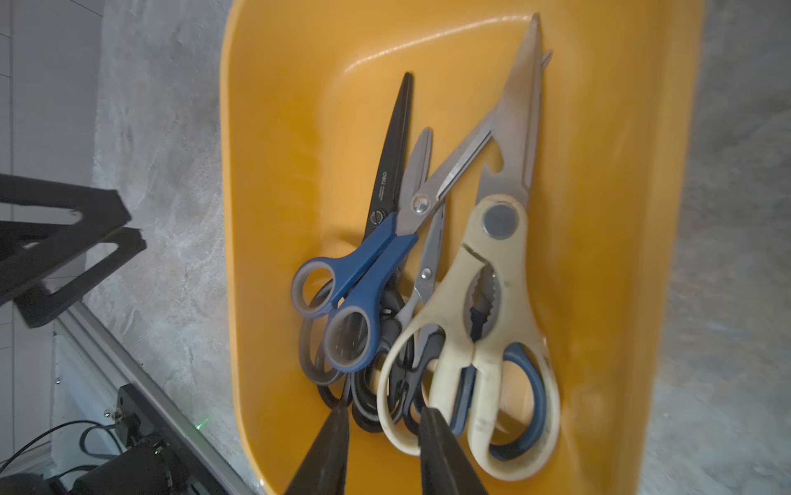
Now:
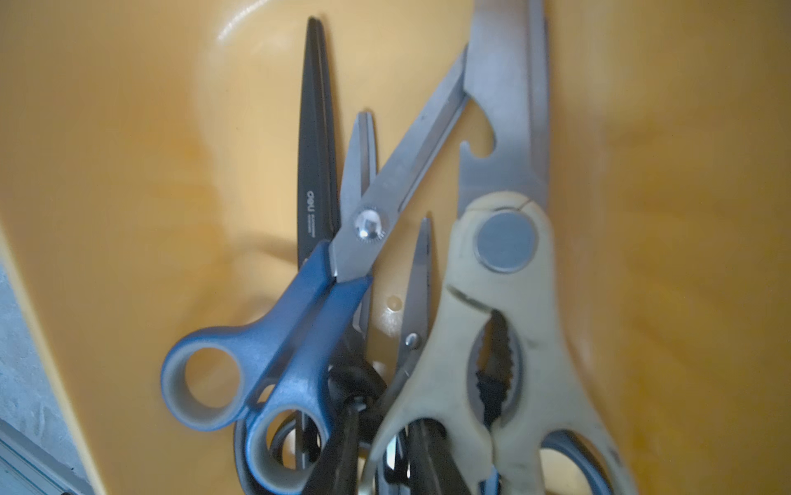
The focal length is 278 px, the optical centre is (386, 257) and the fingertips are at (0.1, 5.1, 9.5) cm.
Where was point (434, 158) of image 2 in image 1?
[465, 169]
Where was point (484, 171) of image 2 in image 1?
[494, 181]
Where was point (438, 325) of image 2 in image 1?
[453, 266]
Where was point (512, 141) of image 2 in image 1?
[512, 166]
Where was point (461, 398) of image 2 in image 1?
[459, 312]
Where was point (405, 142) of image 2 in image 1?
[449, 159]
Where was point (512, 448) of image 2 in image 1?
[485, 350]
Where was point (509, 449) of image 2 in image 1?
[483, 351]
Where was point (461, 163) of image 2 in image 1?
[481, 175]
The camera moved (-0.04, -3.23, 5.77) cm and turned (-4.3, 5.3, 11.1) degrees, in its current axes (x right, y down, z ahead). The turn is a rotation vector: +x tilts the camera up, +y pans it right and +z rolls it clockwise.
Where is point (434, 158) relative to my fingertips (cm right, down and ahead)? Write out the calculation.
Match in image 1: (465, 169)
Lens distortion: small, but non-square pixels can throw off triangulation
Depth by eye ≈ 9.0 cm
Right of the camera ≈ 1.6 cm
Down from the camera ≈ -3.0 cm
From the fingertips = (right, down, depth) - fingertips = (1.6, -3.0, 9.0) - (0.1, 5.1, 9.5) = (1.5, -8.1, -0.5) cm
If I closed now, would that point be between the fingertips? no
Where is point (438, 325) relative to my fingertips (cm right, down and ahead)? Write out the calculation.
Match in image 1: (453, 266)
Lens distortion: small
Corrected for the turn = (453, 266) rotated by (4.3, -5.3, -11.1) degrees = (425, 235)
Parallax in y = 235 - 325 = -90 px
Pixels from centre = 235 - 257 = -22 px
Depth = (focal length × move down - pixels from centre × move ahead) / parallax = (278 × (-3.23) - (-22) × 5.77) / (-90) = (-897.94 - (-126.94)) / (-90) = -771 / (-90) = 8.6 cm
Right of the camera = (x - centre x) × depth / focal length = (438 - 386) × 8.6 / 278 = 1.6 cm
Down from the camera = (y - centre y) × depth / focal length = (325 - 257) × 8.6 / 278 = 2.1 cm
From the fingertips = (right, down, depth) - fingertips = (1.6, 2.1, 8.6) - (0.1, 5.1, 9.5) = (1.5, -3.0, -0.9) cm
If I closed now, would that point be between the fingertips? no
